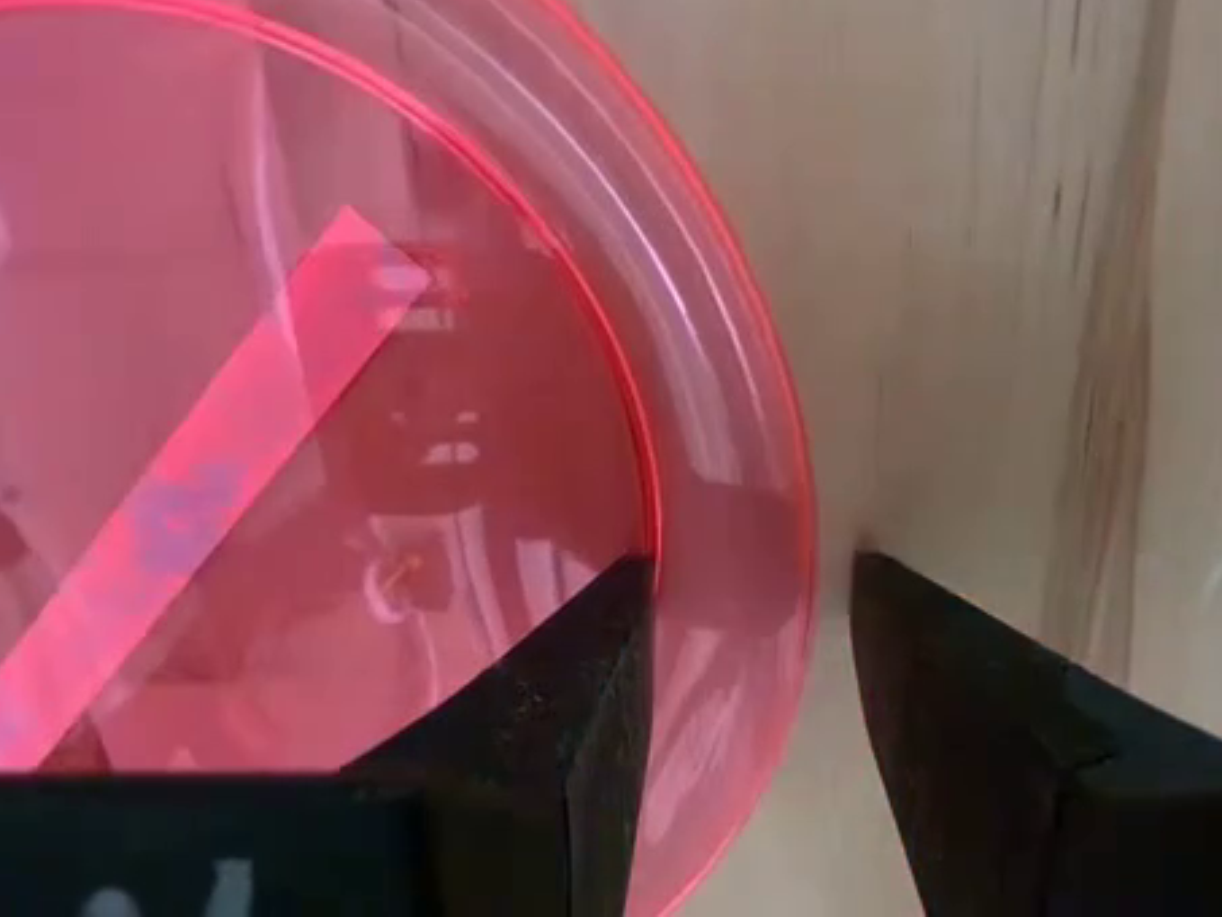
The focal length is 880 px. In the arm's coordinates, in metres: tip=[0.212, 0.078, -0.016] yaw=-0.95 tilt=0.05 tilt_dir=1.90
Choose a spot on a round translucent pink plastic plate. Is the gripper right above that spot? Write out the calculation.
Round translucent pink plastic plate: pixel (303, 360)
Going straight down, the gripper lands at: (763, 588)
Error right in the picture ≈ -0.053 m
Error up in the picture ≈ 0.029 m
Picture right, in the arm's axes = (cos(yaw), sin(yaw)) = (cos(-0.95), sin(-0.95)) = (0.582, -0.813)
Picture up, in the arm's axes = (-sin(yaw), cos(yaw)) = (0.813, 0.582)
Move = error right × picture right + error up × picture up = -0.053 × (0.582, -0.813) + 0.029 × (0.813, 0.582) = (-0.007, 0.060) m
Goal = tip + move = (0.212, 0.078) + (-0.007, 0.060) = (0.205, 0.138) m
Length of the move = √((-0.007)² + 0.060²) = 0.060 m
Lined up (within 0.02 m)? 0.060 ≥ 0.02, so no
